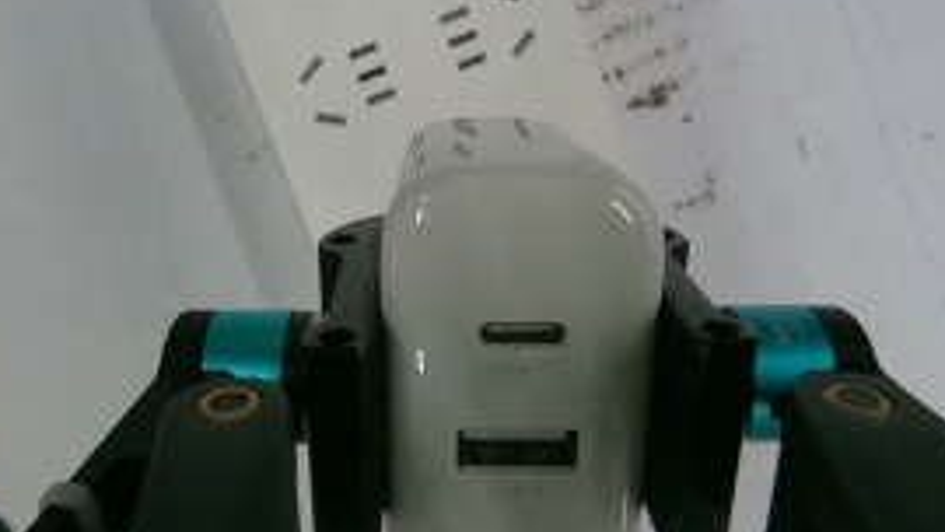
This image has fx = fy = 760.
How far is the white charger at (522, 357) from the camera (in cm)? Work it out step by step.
Real size ≈ 3.0 cm
Edge pixels: (390, 357), (652, 357)
Apparent size = 652 − 390 = 262 px
Distance from the camera = focal length × real size ÷ apparent size = 760 × 3.0 ÷ 262 = 8.7 cm
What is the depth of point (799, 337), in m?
0.085
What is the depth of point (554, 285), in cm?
8.3
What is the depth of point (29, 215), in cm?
22.8
